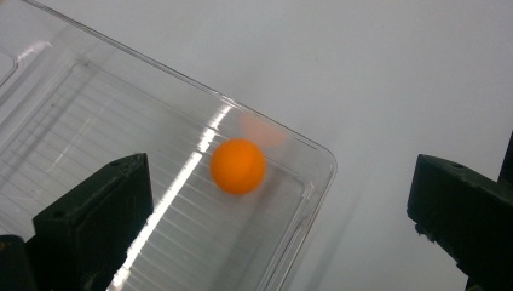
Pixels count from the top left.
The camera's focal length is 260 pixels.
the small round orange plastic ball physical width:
0.04 metres
